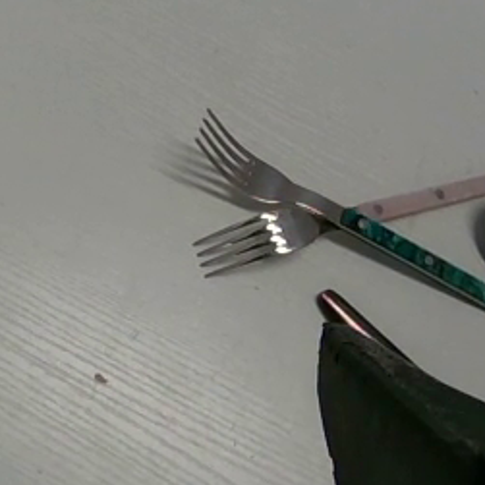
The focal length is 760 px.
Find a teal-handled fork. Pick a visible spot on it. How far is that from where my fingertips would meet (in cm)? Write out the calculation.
Where the fingertips would meet: pixel (104, 338), depth ≈ 14.9 cm
Teal-handled fork: pixel (244, 169), depth ≈ 43.5 cm
Forward = object depth - fingertip depth = 43.5 - 14.9 = 28.6 cm
Right of the fingertips ≈ 6.9 cm
Down from the fingertips ≈ -6.5 cm
Total distance = √(forward² + right² + down²) = √(28.6² + 6.9² + (-6.5)²) = 30.1 cm
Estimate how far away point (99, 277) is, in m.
0.402
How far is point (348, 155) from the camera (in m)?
0.459
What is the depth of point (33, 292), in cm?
39.2
